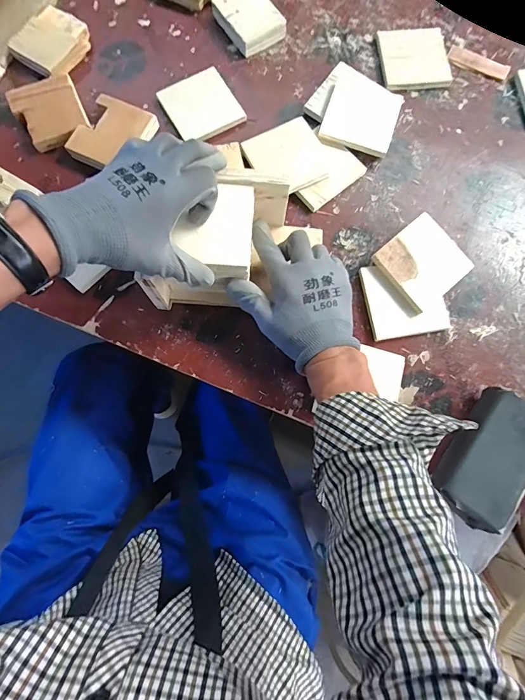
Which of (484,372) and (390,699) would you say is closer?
(390,699)

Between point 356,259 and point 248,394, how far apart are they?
0.214 meters

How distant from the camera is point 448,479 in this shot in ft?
1.209

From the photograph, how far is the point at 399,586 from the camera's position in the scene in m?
0.219

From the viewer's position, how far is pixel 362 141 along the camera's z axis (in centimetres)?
46.3

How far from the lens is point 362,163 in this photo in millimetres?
465

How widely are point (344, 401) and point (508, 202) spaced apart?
370 mm

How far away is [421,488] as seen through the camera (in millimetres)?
258

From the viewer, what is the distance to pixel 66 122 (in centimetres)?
47.2

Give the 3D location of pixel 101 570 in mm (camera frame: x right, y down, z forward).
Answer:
(-187, 258, 421)

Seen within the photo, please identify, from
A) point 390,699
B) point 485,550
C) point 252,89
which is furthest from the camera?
point 252,89

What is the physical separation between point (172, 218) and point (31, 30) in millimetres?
445

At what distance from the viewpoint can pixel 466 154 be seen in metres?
0.476

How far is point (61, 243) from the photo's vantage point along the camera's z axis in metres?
0.259

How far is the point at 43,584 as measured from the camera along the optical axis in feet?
1.356

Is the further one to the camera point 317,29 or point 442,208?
point 317,29

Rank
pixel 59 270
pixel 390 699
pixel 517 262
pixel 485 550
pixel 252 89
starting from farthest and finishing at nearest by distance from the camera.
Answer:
pixel 252 89 > pixel 517 262 > pixel 485 550 > pixel 59 270 > pixel 390 699

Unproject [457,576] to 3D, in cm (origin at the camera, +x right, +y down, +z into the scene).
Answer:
(11.4, 13.2, 21.0)

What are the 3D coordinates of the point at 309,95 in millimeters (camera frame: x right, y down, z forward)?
(63, -344, 488)

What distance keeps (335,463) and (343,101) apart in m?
0.451

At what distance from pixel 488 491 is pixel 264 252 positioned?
339 millimetres

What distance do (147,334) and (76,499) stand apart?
0.802 ft
